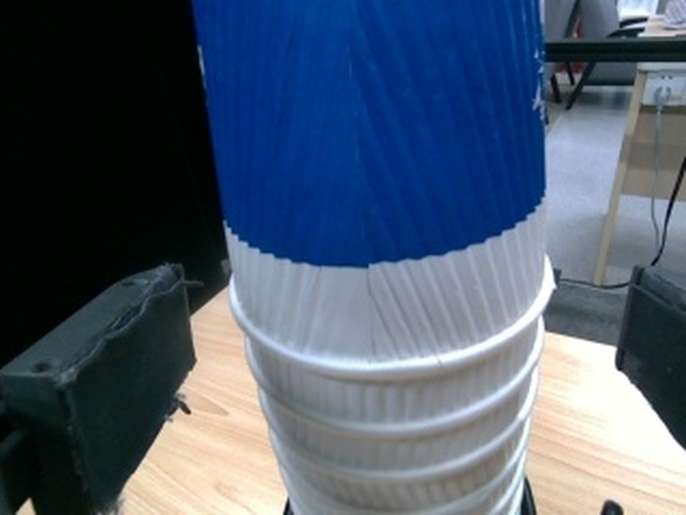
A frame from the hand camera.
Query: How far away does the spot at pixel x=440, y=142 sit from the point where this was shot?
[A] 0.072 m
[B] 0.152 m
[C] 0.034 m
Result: [A] 0.072 m
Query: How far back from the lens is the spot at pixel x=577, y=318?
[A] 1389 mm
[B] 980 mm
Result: [A] 1389 mm
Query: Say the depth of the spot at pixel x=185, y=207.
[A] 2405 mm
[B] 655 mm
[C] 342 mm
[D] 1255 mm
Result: [D] 1255 mm
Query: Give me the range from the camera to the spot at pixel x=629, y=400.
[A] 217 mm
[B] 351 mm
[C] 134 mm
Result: [B] 351 mm
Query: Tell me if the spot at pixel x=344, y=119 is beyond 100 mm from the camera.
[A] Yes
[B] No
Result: [B] No
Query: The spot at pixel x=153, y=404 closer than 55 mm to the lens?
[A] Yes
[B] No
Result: [B] No
